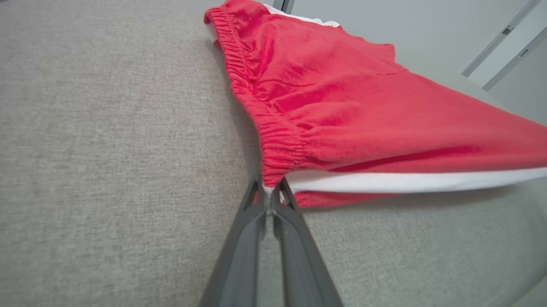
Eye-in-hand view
Tell me the distance between the camera and the garment near <363, 111>. [centimetres] Answer in JSON. Answer: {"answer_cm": 17.0}
For this image, determine the depth of point <334, 52>. [centimetres] Answer in JSON. Answer: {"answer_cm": 21.2}
What's the range from the camera to point <176, 112>? [centimetres] Answer in JSON. Answer: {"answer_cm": 13.8}
